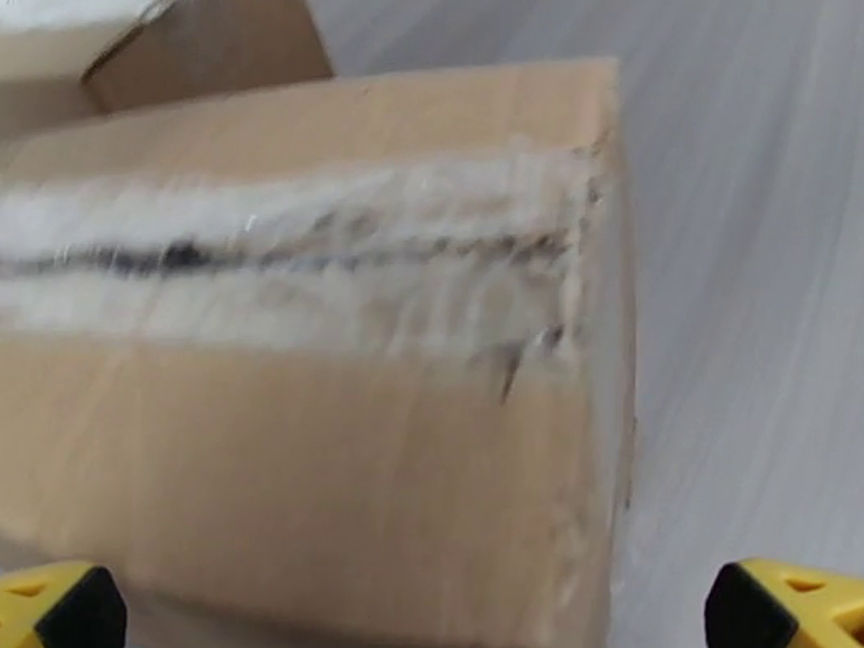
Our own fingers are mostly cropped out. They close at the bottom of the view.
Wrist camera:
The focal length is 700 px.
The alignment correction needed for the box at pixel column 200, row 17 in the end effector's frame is 0.09 m to the left and 0.06 m up.
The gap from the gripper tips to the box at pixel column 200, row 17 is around 0.27 m.
